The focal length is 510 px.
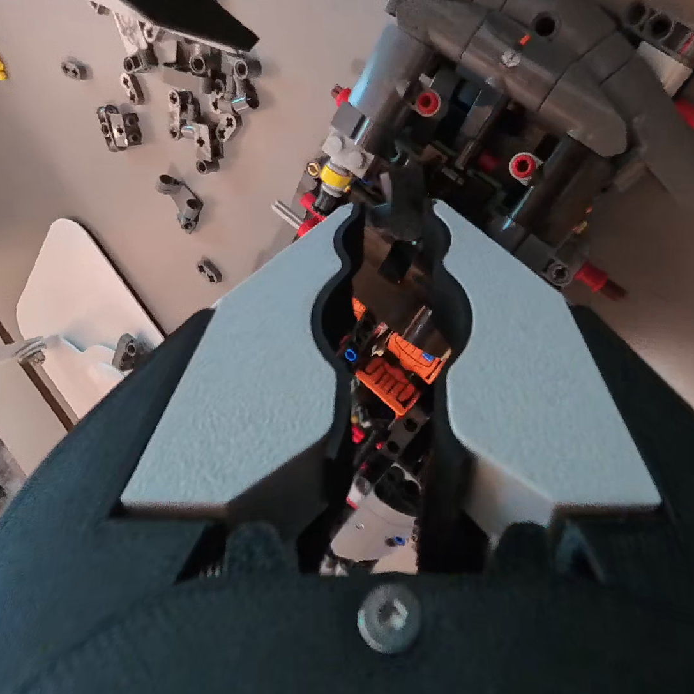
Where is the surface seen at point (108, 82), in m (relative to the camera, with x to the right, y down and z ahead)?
(-0.119, -0.138, 0.256)

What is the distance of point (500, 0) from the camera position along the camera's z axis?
11.4 cm

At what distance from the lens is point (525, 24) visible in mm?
114

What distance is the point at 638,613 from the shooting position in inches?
2.05

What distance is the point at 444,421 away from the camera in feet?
0.246

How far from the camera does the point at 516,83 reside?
0.370ft

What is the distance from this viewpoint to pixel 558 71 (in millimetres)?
108

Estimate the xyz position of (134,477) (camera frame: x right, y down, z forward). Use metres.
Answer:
(-0.026, 0.015, 0.073)

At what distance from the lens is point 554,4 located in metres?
0.110

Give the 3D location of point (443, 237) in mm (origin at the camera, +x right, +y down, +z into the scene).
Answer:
(23, -26, 113)

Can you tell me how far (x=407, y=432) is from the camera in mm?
201

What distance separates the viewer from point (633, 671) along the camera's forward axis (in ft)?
0.161
